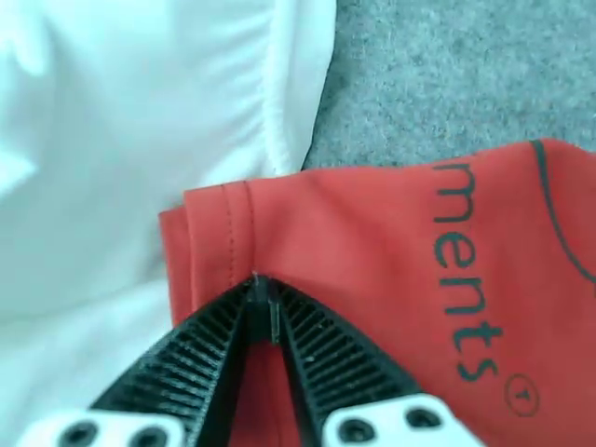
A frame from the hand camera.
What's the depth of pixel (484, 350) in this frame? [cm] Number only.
12

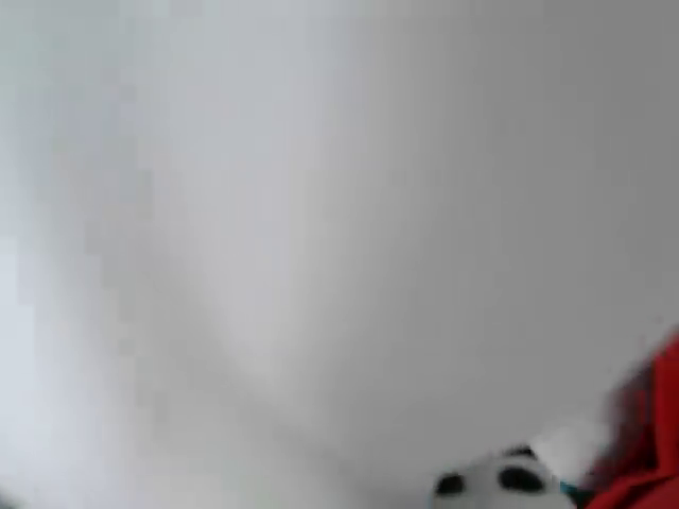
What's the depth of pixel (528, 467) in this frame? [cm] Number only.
7

